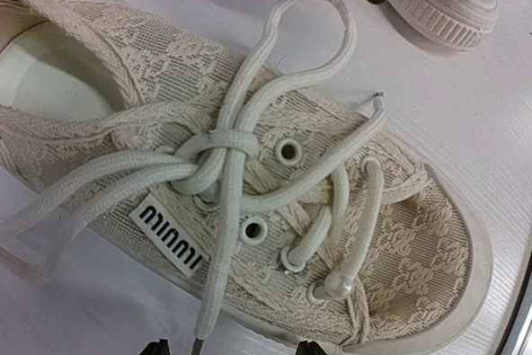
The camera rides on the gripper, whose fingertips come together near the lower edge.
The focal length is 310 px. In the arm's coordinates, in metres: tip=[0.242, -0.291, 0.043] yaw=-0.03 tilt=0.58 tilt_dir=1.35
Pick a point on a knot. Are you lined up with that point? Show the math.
Knot: at (222, 155)
Spot straight below the gripper: (226, 320)
Offset right in the image ≈ -0.007 m
Offset up in the image ≈ 0.060 m
Image right, in the arm's axes = (cos(yaw), sin(yaw)) = (cos(-0.03), sin(-0.03)) = (1.000, -0.030)
Image up, in the arm's axes = (-sin(yaw), cos(yaw)) = (0.030, 1.000)
Move = offset right × image right + offset up × image up = -0.007 × (1.000, -0.030) + 0.060 × (0.030, 1.000) = (-0.005, 0.060) m
Goal = tip + move = (0.242, -0.291) + (-0.005, 0.060) = (0.237, -0.231) m
Length of the move = √((-0.005)² + 0.060²) = 0.060 m
Lined up (within 0.02 m)? 0.060 ≥ 0.02, so no
